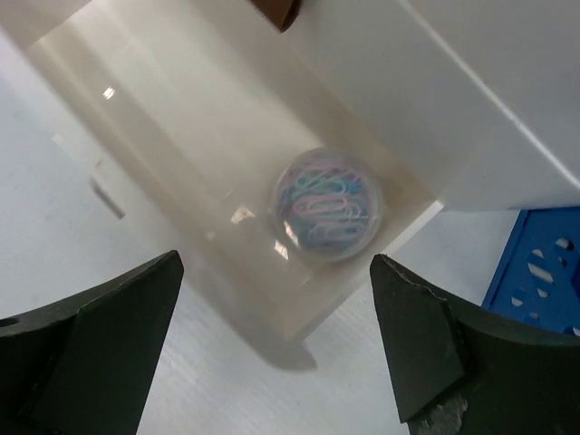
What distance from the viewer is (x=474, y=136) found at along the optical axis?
127 mm

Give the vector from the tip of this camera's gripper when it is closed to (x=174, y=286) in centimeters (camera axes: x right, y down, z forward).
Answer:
(-4.1, 0.9, -0.6)

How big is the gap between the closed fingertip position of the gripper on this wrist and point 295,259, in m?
0.10

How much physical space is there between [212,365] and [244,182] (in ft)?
0.41

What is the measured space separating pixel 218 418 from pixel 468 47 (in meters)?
0.25

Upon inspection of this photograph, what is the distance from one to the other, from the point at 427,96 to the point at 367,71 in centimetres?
2.8

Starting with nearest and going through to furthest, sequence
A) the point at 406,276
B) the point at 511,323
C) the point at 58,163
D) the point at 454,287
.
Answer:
the point at 511,323
the point at 406,276
the point at 58,163
the point at 454,287

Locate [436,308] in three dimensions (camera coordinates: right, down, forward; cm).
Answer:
(3.6, 2.1, 8.8)

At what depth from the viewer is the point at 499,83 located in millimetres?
101

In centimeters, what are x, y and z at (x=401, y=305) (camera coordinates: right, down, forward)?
(3.5, 2.6, 11.2)

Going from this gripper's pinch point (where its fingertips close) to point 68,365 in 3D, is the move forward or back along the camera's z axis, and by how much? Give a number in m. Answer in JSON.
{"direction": "back", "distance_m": 0.074}

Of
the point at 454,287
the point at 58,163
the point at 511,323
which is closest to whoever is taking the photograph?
the point at 511,323

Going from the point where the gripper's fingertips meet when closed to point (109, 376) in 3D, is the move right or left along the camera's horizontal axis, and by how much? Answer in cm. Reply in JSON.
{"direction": "left", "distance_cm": 4.1}

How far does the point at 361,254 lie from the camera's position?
18.8cm

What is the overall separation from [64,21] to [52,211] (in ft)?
0.41

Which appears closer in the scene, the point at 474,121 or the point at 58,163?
the point at 474,121

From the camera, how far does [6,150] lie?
8.86 inches

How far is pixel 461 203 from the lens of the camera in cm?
17.5

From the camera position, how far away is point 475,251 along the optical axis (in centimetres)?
25.9

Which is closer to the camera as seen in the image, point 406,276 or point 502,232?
point 406,276

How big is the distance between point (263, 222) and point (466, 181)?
0.13 m

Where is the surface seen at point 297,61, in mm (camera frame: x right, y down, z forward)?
(5, -110, 240)

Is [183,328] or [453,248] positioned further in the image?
[453,248]

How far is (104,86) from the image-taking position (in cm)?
23.3

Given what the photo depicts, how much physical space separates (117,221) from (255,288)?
101mm

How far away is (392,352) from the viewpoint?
121 millimetres

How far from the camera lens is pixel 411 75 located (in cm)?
12.7
